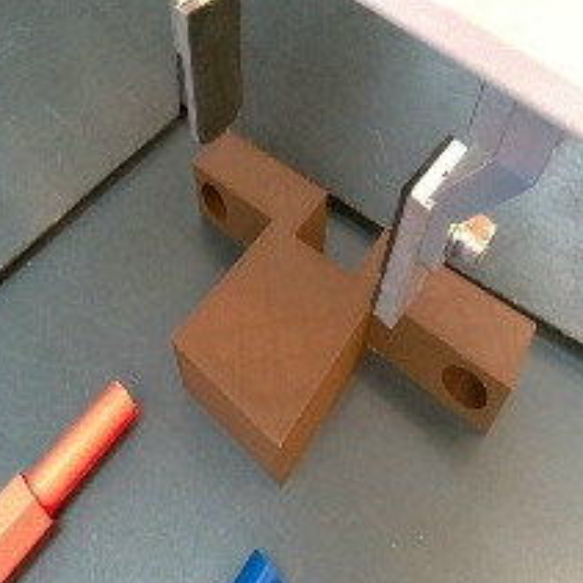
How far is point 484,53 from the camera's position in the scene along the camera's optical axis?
0.065 m

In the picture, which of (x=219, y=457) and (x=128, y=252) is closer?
(x=219, y=457)

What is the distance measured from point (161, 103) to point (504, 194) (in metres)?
0.256

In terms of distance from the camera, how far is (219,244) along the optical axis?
0.829ft

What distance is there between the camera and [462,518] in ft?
0.582

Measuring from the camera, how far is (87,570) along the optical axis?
6.48 inches

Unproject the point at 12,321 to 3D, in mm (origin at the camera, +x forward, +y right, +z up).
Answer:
(224, -150, -12)

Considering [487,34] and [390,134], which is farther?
[390,134]

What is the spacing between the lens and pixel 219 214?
255 mm

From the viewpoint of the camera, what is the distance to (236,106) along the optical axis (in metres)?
0.179

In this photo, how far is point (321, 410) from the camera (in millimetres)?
190

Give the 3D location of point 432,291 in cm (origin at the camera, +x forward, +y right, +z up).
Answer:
(19.6, 6.3, 0.0)

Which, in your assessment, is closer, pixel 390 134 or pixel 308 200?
pixel 308 200

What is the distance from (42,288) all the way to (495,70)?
242 millimetres

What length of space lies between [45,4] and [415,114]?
0.743 ft

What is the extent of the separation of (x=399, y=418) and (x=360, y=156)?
0.117 metres

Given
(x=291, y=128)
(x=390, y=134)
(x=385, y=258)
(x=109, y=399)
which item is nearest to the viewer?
(x=385, y=258)

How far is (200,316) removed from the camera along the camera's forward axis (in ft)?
0.615

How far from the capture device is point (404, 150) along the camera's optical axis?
9.62 inches

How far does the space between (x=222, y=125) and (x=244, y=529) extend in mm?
124

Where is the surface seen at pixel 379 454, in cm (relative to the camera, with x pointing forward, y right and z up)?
(19.0, 3.8, -5.3)

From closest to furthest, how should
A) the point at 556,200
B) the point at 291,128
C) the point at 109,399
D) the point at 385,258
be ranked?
the point at 385,258, the point at 109,399, the point at 556,200, the point at 291,128

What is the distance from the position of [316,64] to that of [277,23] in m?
0.037
